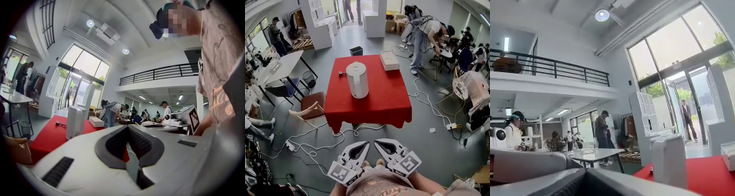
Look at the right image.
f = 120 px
**Question:** Pick the nearer of the kettle @ (669, 160) and the spot at (536, 94). Tell me briefly.
**Answer:** the kettle @ (669, 160)

**Question:** If you measured straight from the kettle @ (669, 160) to the spot at (581, 82) with a ruler, what would you get? Report lengths in metres. Tell me briefly.
**Answer:** Estimated: 3.52 m.

**Question:** Between the spot at (560, 102) and the spot at (651, 132), which is at greater depth? Tell me briefly.
**Answer:** Probably the spot at (560, 102).

**Question:** What distance is the spot at (696, 87) from the camera at? Report lengths in metres. Tell me briefly.
**Answer:** I'd say 2.99 m.

